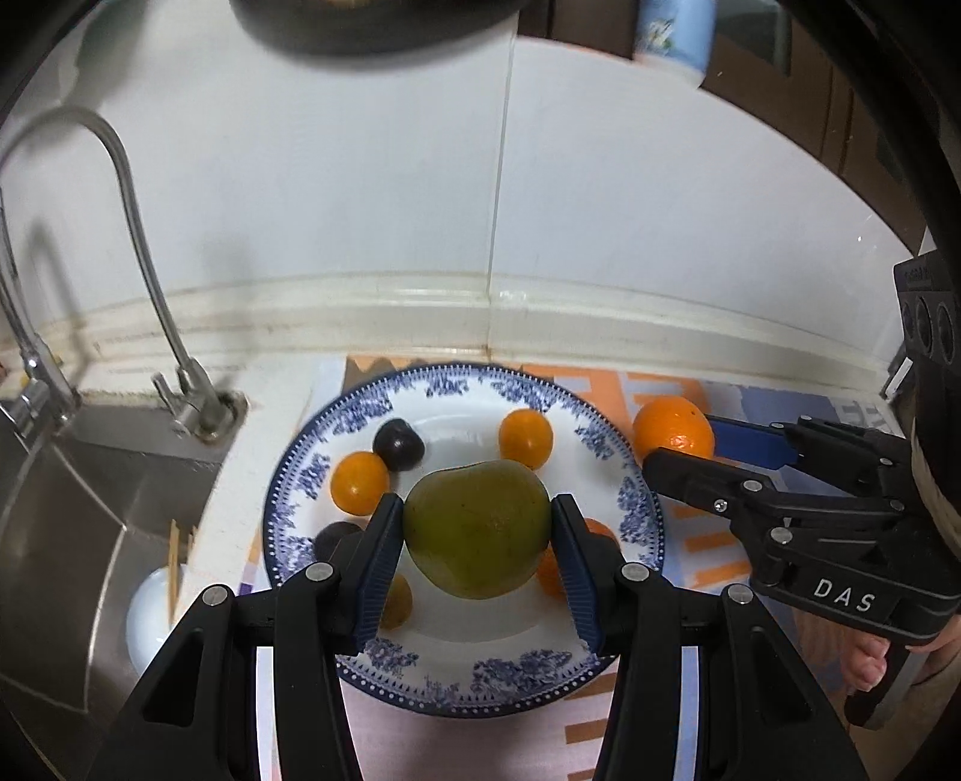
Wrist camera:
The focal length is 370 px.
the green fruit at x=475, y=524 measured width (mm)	46
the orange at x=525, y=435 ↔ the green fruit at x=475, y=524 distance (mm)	106
